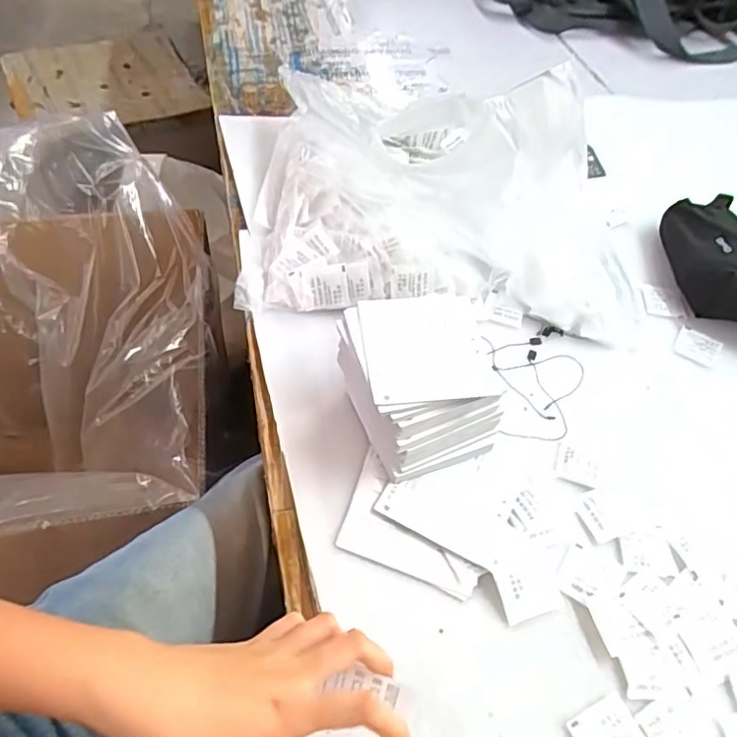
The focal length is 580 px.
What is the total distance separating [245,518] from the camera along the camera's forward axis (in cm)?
50.7

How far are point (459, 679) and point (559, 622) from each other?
80 mm

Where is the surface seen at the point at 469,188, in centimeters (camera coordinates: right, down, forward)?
(8.9, -15.8, 50.9)

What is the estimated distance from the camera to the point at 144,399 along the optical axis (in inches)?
28.44

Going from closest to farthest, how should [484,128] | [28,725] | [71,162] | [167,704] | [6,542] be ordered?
[167,704] → [28,725] → [484,128] → [6,542] → [71,162]

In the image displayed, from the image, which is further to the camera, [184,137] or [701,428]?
[184,137]

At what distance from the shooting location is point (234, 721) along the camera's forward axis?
11.60 inches

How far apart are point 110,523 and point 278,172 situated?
0.43 metres

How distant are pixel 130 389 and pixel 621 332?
58.3 centimetres

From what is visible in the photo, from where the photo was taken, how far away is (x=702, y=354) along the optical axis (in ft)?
1.88

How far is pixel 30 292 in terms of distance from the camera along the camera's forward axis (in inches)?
31.84

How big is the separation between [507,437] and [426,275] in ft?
0.58

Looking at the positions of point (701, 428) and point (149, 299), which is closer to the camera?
point (701, 428)

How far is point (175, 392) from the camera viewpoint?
0.69 m

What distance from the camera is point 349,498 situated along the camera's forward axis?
17.35 inches

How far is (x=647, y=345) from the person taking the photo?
1.854 ft

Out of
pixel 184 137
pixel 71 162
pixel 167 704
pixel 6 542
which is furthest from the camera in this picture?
pixel 184 137

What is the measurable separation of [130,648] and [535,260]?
448 mm

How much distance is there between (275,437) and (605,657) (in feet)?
0.93

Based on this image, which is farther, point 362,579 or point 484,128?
point 484,128

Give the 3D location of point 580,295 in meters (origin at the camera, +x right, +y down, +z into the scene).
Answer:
(0.205, -0.071, 0.557)

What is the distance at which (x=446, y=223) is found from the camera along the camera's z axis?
53.8 cm

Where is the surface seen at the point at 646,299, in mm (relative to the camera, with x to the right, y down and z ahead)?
(295, -74, 612)
